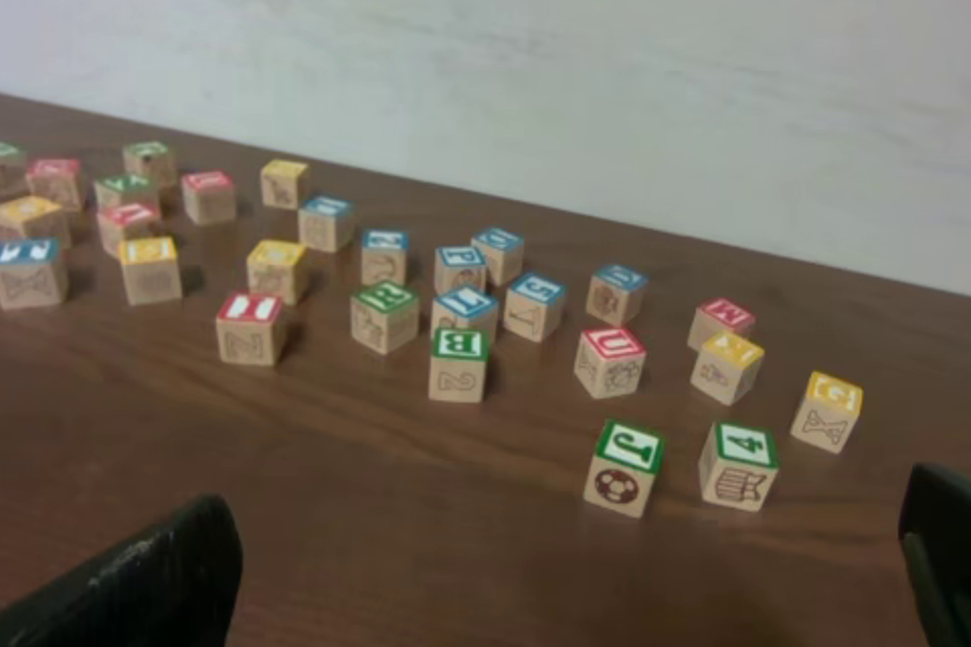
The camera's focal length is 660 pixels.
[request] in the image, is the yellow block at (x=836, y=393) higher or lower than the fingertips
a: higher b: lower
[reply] a
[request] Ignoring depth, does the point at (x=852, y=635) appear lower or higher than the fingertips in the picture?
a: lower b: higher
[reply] a
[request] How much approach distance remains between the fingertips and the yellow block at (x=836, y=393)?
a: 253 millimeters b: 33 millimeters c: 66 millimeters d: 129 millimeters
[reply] a
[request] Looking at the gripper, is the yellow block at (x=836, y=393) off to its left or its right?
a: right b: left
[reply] a
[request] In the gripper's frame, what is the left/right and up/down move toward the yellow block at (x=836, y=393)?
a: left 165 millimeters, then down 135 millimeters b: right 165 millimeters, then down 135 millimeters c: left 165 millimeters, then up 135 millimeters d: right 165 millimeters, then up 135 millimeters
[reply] b
